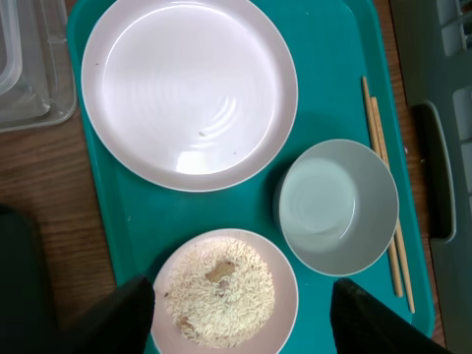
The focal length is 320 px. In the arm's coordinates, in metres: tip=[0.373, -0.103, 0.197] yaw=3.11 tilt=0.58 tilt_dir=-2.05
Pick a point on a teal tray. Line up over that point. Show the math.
Teal tray: pixel (154, 215)
Where the gripper would land: (182, 228)
Offset right in the picture ≈ -0.024 m
Offset up in the picture ≈ 0.011 m
Picture right, in the arm's axes = (cos(yaw), sin(yaw)) = (cos(3.11), sin(3.11)) = (-1.000, 0.032)
Picture up, in the arm's axes = (-sin(yaw), cos(yaw)) = (-0.032, -1.000)
Move = offset right × picture right + offset up × picture up = -0.024 × (-1.000, 0.032) + 0.011 × (-0.032, -1.000) = (0.024, -0.012) m
New position = tip + move = (0.373, -0.103) + (0.024, -0.012) = (0.397, -0.115) m
Distance to move = √(0.024² + (-0.012)²) = 0.027 m
Lined up before the move (within 0.02 m)? 0.027 ≥ 0.02, so no
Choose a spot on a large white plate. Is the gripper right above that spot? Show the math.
Large white plate: pixel (189, 82)
Where the gripper would land: (182, 228)
Offset right in the picture ≈ 0.004 m
Offset up in the picture ≈ 0.132 m
Picture right, in the arm's axes = (cos(yaw), sin(yaw)) = (cos(3.11), sin(3.11)) = (-1.000, 0.032)
Picture up, in the arm's axes = (-sin(yaw), cos(yaw)) = (-0.032, -1.000)
Move = offset right × picture right + offset up × picture up = 0.004 × (-1.000, 0.032) + 0.132 × (-0.032, -1.000) = (-0.008, -0.132) m
New position = tip + move = (0.373, -0.103) + (-0.008, -0.132) = (0.365, -0.235) m
Distance to move = √((-0.008)² + (-0.132)²) = 0.132 m
Lined up (within 0.02 m)? 0.132 ≥ 0.02, so no
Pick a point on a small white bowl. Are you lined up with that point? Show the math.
Small white bowl: pixel (335, 201)
Where the gripper would land: (182, 228)
Offset right in the picture ≈ 0.154 m
Offset up in the picture ≈ 0.025 m
Picture right, in the arm's axes = (cos(yaw), sin(yaw)) = (cos(3.11), sin(3.11)) = (-1.000, 0.032)
Picture up, in the arm's axes = (-sin(yaw), cos(yaw)) = (-0.032, -1.000)
Move = offset right × picture right + offset up × picture up = 0.154 × (-1.000, 0.032) + 0.025 × (-0.032, -1.000) = (-0.155, -0.020) m
New position = tip + move = (0.373, -0.103) + (-0.155, -0.020) = (0.218, -0.123) m
Distance to move = √((-0.155)² + (-0.020)²) = 0.156 m
Lined up (within 0.02 m)? 0.156 ≥ 0.02, so no
